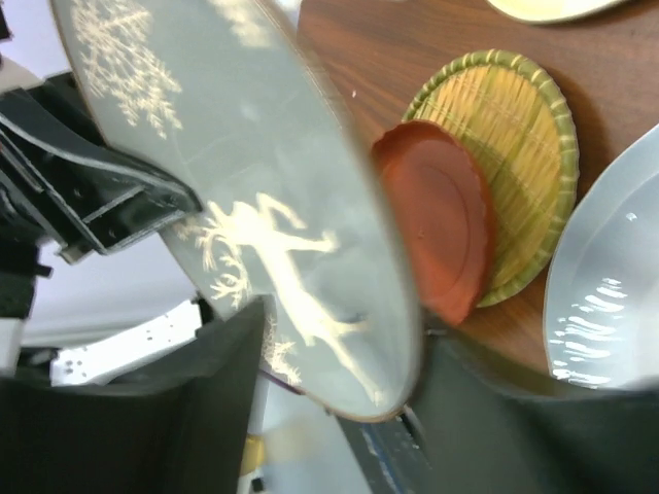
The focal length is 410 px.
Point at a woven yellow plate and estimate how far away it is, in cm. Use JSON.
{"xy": [492, 98], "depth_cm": 26.8}
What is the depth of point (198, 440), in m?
0.069
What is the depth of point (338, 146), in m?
0.096
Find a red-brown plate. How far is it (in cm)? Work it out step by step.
Position in the image: (436, 185)
Edge pixels: (413, 120), (474, 304)
Span in the image = sqrt((474 - 413)^2 + (304 - 120)^2) = 194 px
Physical span: about 14.3 cm
Distance from the camera = focal length * physical span / span in the image = 410 * 14.3 / 194 = 30.2 cm
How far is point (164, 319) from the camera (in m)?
0.492
